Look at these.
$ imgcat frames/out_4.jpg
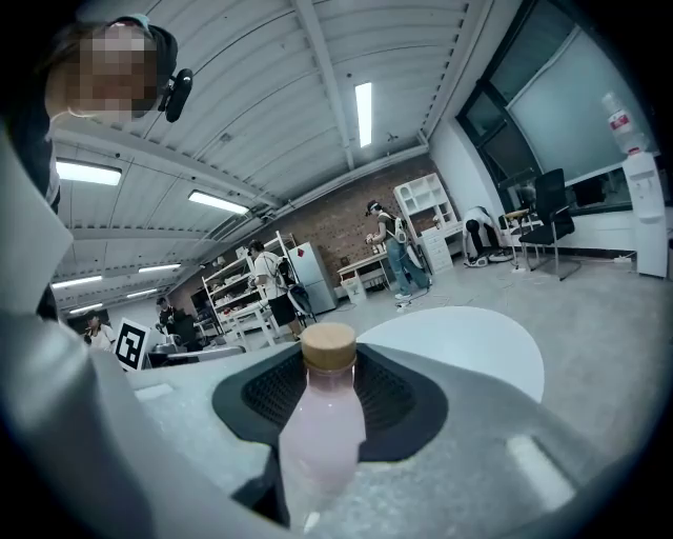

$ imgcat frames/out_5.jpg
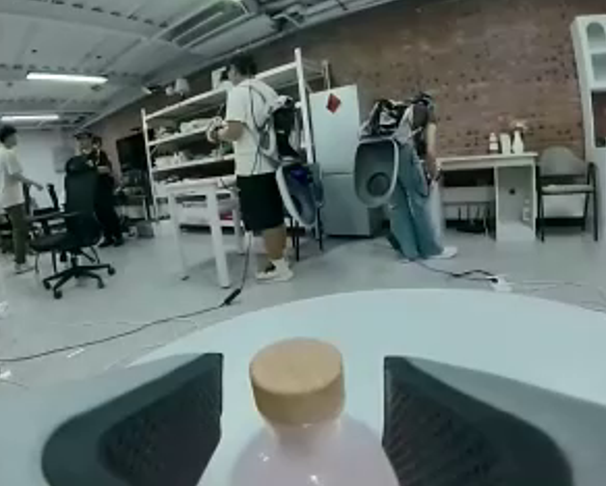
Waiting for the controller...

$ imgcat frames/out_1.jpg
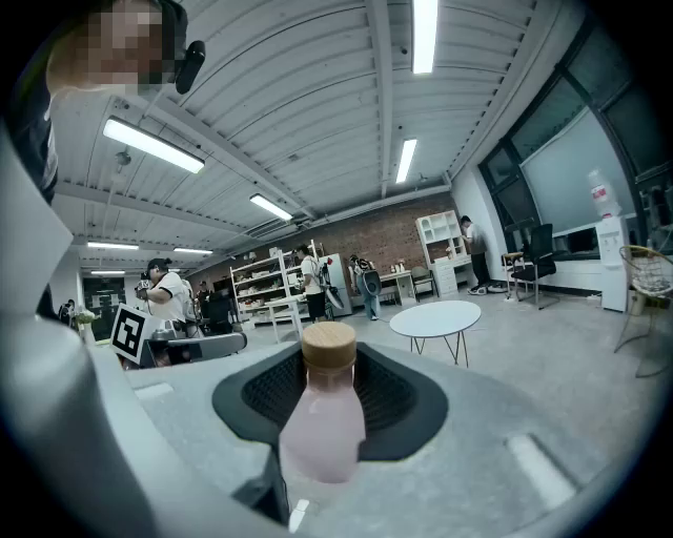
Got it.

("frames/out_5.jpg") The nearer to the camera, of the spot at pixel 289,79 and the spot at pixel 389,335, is the spot at pixel 389,335.
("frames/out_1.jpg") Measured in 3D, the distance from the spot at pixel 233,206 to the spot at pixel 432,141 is 4.13 m.
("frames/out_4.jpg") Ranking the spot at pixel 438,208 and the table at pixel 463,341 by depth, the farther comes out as the spot at pixel 438,208.
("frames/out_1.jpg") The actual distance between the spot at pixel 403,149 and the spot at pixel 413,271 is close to 2.74 m.
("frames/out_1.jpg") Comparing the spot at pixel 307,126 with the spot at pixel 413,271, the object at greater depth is the spot at pixel 413,271.
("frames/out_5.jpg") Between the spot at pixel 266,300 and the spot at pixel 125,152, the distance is 4.82 m.
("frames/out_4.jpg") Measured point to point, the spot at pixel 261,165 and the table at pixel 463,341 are 3.13 m apart.
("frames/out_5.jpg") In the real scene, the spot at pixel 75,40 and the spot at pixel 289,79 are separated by 3.03 m, point to point.
